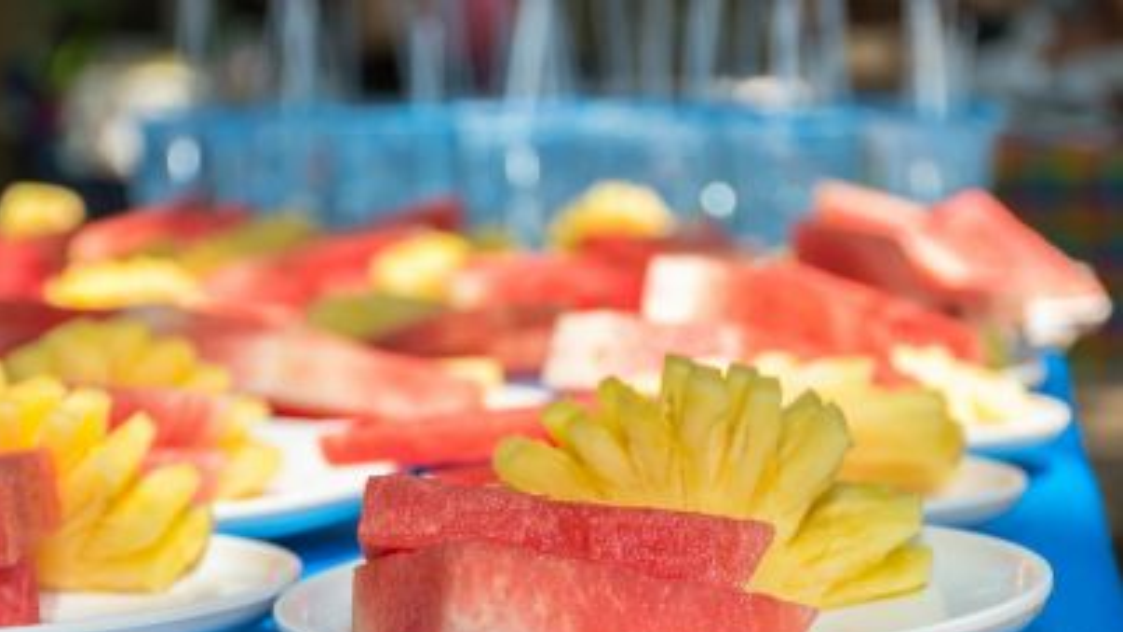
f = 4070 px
Query: What is the true length of the fanned pineapple slices located at x=736, y=476, not its size in pixels?
Result: 0.13m
